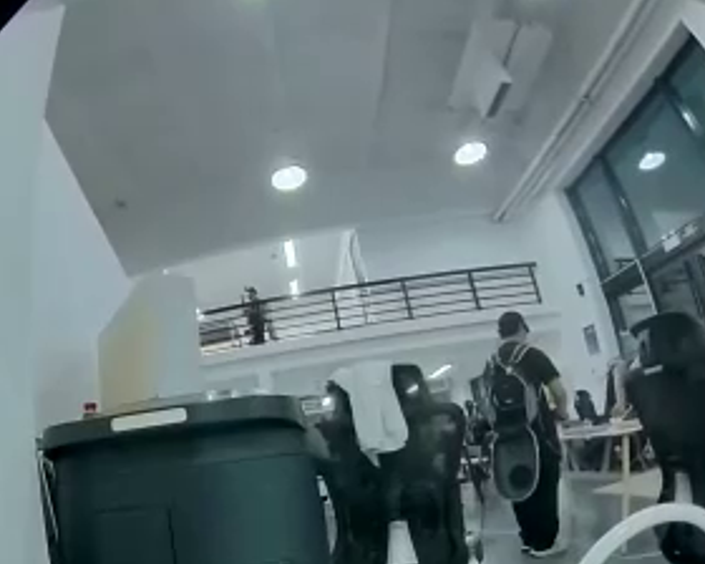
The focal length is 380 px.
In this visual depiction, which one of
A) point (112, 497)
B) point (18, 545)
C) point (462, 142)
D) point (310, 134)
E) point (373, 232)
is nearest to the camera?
point (18, 545)

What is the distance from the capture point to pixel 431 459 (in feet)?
3.779

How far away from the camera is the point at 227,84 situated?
456.8cm

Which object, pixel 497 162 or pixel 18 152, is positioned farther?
pixel 497 162

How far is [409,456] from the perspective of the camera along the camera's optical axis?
3.736 feet

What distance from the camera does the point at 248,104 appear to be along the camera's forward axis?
15.979ft

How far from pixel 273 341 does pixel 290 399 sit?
213.39 inches

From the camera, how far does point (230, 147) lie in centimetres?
535.4

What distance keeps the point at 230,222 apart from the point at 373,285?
259.6 cm

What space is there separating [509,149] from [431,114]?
152.8 cm

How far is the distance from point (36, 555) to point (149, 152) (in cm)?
566.8

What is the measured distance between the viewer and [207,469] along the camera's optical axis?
0.532 metres

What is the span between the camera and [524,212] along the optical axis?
23.381 feet

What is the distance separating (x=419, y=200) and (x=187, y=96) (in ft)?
13.467

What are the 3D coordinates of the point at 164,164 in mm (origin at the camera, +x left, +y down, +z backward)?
(2570, -1834, -5243)

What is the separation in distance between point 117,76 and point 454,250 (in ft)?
18.444

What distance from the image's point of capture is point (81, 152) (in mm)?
4581

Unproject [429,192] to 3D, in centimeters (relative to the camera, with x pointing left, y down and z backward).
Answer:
(-131.8, -154.0, -699.4)

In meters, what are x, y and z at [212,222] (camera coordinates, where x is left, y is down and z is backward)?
(2.257, -1.073, -6.267)

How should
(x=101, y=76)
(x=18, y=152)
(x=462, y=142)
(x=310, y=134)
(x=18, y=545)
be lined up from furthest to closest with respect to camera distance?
1. (x=462, y=142)
2. (x=310, y=134)
3. (x=101, y=76)
4. (x=18, y=152)
5. (x=18, y=545)

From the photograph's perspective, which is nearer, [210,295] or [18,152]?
[18,152]

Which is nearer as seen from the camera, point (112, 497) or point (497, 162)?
point (112, 497)

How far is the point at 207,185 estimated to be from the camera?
18.917 ft
